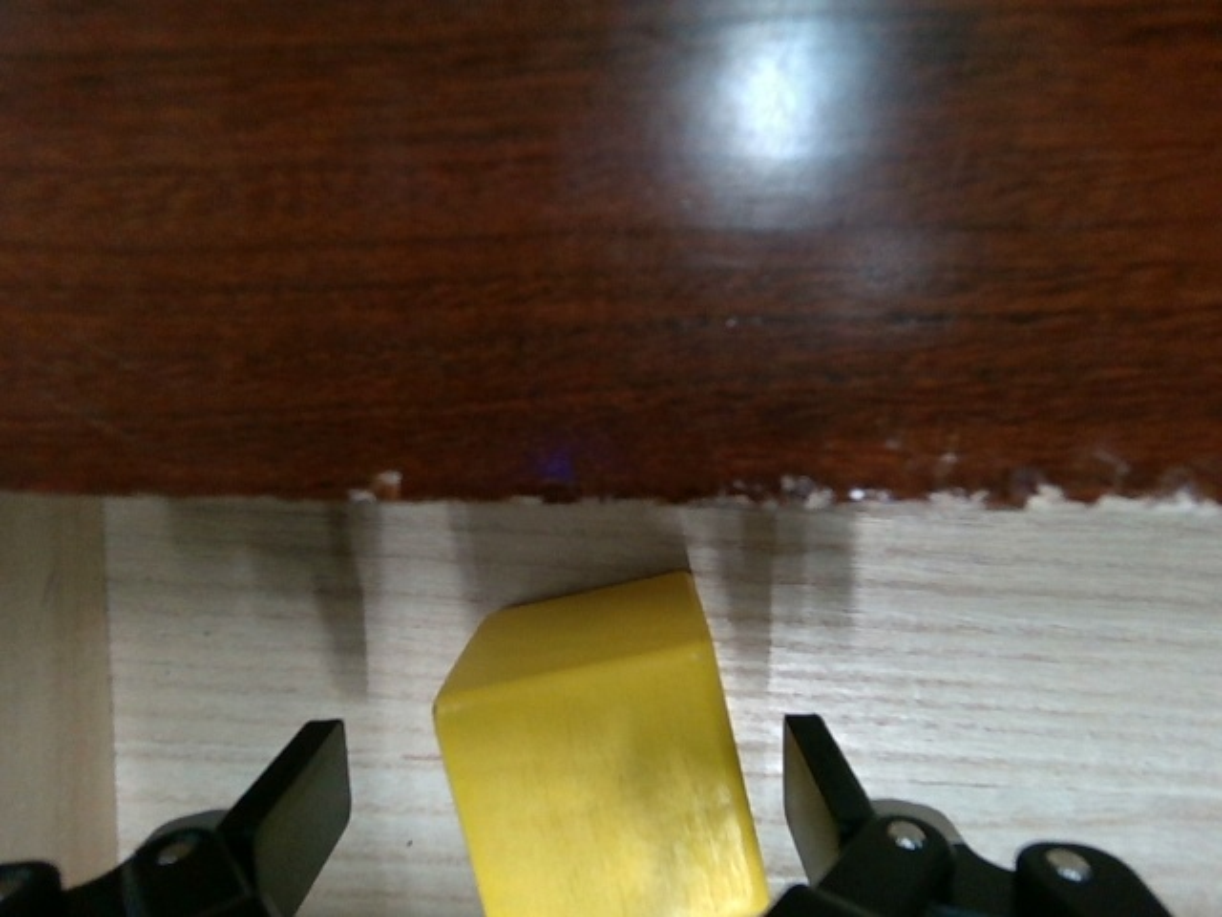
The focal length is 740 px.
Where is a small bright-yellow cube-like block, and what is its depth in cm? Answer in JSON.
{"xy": [592, 755], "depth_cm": 12.2}
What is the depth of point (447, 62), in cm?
7.7
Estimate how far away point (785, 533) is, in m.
0.168
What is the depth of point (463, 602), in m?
0.171
